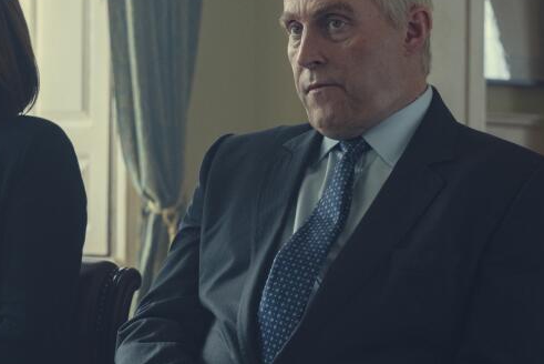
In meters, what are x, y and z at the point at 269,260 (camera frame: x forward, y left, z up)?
(2.46, 0.00, -0.13)

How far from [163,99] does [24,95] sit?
2.84m

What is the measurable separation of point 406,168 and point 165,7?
3.52 meters

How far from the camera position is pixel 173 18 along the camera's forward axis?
585cm

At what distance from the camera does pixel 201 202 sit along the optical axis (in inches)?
106

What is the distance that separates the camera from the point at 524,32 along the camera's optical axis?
25.3 ft

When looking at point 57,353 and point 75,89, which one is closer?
point 57,353

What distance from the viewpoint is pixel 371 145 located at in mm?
2524

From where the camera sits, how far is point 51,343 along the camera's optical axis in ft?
8.55

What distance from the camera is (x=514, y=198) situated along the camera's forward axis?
2.33 m

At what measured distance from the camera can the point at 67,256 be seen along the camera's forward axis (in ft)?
8.84

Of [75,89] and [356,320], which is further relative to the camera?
[75,89]

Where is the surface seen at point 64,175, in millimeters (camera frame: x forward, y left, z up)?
(2789, 390, 11)

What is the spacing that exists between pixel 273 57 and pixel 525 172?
3.96 m

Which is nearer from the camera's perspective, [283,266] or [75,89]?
[283,266]

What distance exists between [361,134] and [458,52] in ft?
12.7

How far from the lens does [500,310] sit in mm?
2224

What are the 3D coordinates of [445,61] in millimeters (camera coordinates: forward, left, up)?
(6300, -747, 516)

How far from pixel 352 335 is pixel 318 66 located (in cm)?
54

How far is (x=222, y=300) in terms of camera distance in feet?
8.12

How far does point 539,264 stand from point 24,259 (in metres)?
0.94
